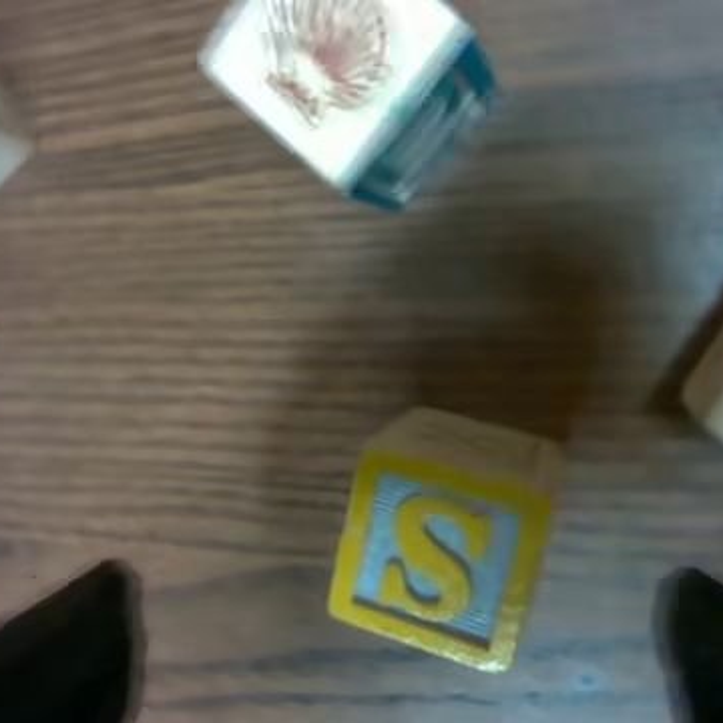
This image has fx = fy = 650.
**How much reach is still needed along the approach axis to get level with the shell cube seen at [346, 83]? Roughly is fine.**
3 cm

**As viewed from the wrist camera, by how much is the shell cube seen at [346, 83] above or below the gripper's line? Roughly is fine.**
up: 7 cm

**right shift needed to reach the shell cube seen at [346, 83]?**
nope

